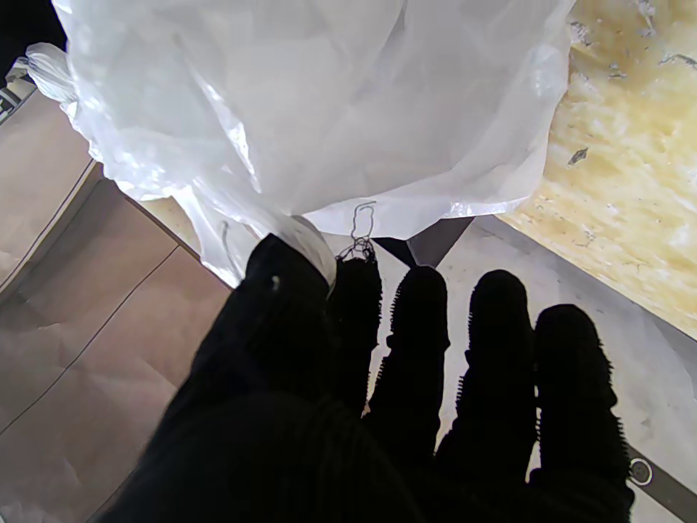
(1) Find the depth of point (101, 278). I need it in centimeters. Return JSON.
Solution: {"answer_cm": 72.7}
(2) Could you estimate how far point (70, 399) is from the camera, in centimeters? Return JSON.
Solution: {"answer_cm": 64.3}
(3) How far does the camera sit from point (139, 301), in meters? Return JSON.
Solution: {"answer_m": 0.685}
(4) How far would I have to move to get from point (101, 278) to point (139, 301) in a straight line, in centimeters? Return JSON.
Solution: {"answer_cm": 10.5}
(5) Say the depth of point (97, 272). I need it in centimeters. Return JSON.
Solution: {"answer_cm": 73.6}
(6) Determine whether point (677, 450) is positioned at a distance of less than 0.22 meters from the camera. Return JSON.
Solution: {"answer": false}
